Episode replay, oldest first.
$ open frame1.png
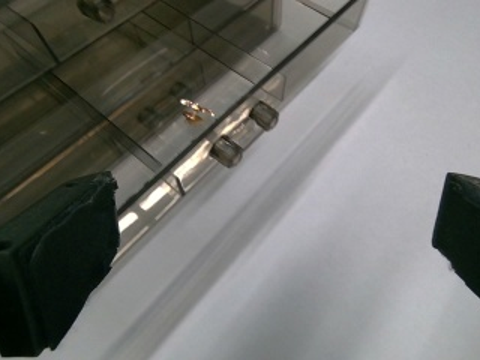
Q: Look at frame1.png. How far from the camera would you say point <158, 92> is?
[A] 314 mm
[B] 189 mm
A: [B] 189 mm
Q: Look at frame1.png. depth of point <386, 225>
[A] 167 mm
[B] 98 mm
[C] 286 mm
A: [A] 167 mm
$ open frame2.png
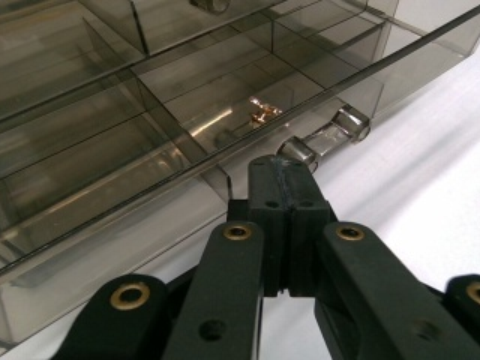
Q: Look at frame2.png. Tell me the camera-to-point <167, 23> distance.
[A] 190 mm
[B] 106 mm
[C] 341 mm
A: [B] 106 mm
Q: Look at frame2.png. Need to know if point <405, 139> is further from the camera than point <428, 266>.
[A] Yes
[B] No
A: [A] Yes
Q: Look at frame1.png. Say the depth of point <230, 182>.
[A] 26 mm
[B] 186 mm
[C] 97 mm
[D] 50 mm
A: [B] 186 mm
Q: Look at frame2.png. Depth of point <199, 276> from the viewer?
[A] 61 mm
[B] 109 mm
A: [A] 61 mm
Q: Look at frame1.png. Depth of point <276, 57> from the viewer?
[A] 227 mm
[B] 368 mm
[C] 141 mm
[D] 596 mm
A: [A] 227 mm
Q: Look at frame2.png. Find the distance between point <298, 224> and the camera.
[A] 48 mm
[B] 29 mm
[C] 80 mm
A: [C] 80 mm
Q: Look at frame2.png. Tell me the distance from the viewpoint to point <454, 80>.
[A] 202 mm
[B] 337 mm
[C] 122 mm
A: [A] 202 mm
